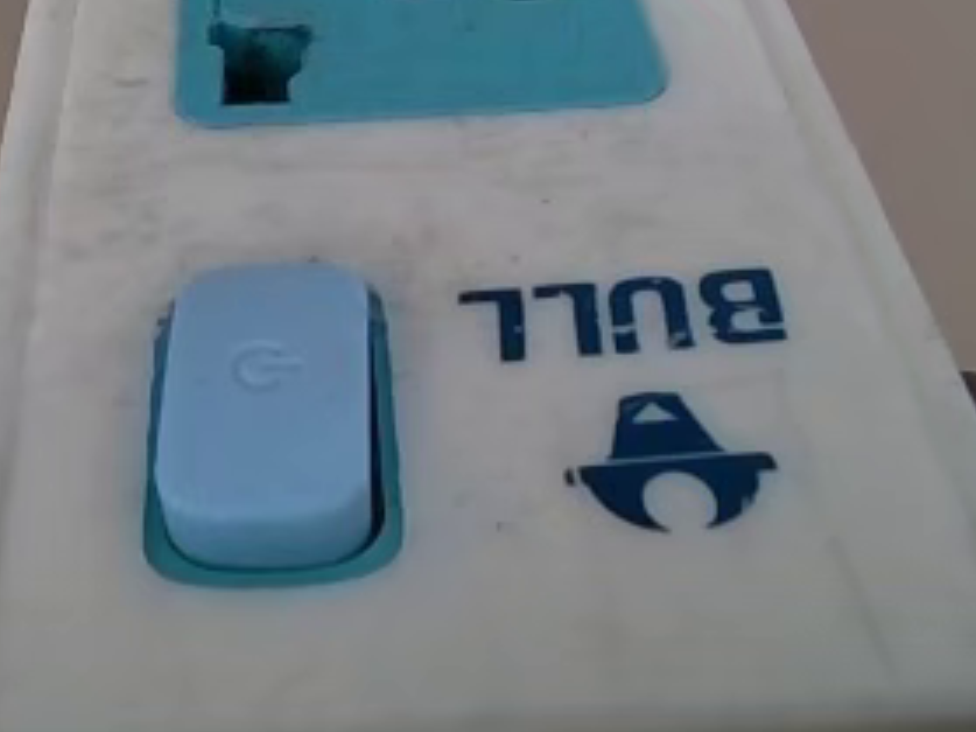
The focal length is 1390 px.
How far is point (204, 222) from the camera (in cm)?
8.2
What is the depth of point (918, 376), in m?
0.07
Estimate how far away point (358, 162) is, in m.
0.09
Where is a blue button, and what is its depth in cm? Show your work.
Location: (260, 474)
Endpoints: (159, 416), (372, 416)
Apparent span = 372 - 159 = 213 px
Actual span: about 1.0 cm
Depth = focal length * actual span / apparent span = 1390 * 1.0 / 213 = 6.5 cm
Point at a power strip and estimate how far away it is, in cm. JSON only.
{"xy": [488, 551], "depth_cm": 6.6}
